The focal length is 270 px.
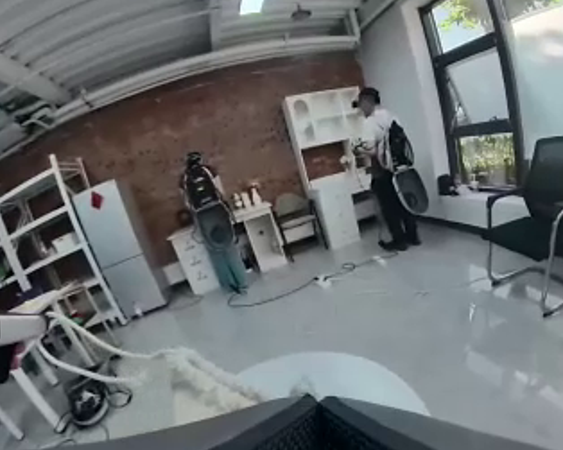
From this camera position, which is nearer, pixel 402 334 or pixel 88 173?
pixel 402 334

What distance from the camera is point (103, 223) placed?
8.304ft

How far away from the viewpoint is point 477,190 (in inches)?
92.67

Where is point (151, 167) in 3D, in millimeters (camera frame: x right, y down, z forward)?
(-1515, -683, 3075)

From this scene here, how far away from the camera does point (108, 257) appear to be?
2.58m

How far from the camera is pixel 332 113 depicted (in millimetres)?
3175

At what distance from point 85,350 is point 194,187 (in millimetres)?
1665

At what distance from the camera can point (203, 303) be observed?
101.79 inches

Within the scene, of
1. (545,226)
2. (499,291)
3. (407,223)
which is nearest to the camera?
(545,226)

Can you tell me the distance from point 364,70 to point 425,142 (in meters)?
1.41

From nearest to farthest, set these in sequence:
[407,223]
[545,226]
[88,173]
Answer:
[545,226], [407,223], [88,173]

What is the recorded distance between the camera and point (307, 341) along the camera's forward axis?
5.147ft

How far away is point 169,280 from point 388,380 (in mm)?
3265

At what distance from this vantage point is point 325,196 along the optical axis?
9.587 feet

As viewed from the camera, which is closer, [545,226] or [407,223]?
[545,226]

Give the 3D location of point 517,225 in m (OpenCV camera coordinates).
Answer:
(1.421, -0.042, 1.270)

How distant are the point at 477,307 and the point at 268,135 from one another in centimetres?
288.1

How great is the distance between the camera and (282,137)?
10.932 ft

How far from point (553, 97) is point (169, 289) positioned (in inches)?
166.94

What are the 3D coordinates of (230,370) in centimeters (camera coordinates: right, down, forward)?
(-33.5, 87.3, 150.4)

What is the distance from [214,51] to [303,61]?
1.11 m

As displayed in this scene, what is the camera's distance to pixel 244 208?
10.468ft
